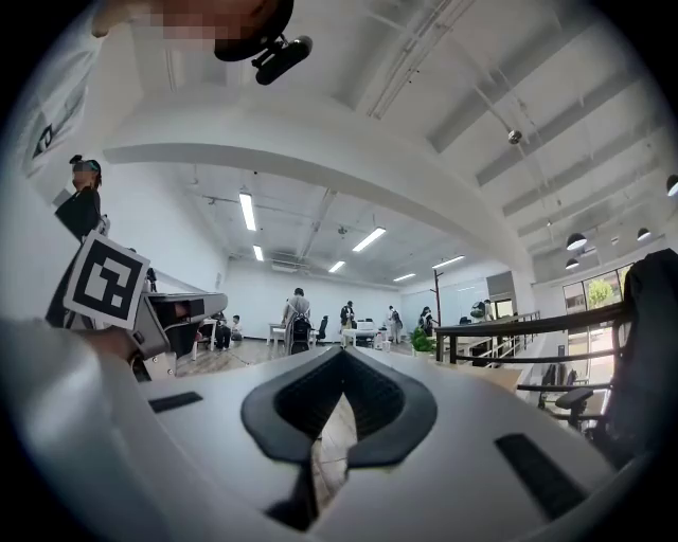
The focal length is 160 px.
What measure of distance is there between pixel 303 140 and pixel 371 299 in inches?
280.56

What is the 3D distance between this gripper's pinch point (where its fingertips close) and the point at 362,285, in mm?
7615

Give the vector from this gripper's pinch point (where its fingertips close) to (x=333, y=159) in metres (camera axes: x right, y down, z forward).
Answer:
(-0.069, -0.963, 1.064)

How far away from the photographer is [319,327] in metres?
6.552

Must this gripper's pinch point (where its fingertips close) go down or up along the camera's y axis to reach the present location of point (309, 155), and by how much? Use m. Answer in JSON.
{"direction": "up", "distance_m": 0.957}

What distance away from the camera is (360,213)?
4.083 metres

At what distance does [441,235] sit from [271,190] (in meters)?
5.084

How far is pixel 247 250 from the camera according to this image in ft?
19.205

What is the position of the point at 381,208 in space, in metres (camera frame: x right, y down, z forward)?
(0.989, -1.541, 3.808)

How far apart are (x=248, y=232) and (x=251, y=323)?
3.560 m

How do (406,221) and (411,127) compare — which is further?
(406,221)

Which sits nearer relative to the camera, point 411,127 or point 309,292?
point 411,127

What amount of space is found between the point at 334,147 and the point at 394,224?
11.905 feet

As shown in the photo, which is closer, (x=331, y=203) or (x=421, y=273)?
(x=331, y=203)

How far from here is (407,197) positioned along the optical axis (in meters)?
1.395

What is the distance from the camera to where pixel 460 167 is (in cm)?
245.1

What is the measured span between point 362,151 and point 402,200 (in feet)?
2.004

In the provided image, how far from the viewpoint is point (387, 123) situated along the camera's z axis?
1.734 meters

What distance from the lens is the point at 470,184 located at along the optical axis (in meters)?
2.422

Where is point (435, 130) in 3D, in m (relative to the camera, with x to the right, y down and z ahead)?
(1.474, -2.191, 1.839)

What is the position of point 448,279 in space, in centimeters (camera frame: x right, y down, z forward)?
(430.9, 42.6, 581.8)

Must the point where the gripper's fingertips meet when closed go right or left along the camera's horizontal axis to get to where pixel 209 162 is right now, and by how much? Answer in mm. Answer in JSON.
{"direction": "left", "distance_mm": 1117}

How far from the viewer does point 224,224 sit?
13.432 ft

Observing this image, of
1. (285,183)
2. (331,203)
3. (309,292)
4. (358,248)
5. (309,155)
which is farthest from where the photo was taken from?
(309,292)

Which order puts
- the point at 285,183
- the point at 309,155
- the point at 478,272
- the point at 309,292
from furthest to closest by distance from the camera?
the point at 309,292 → the point at 478,272 → the point at 285,183 → the point at 309,155

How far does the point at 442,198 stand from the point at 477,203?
1363 mm

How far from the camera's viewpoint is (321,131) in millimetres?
1221
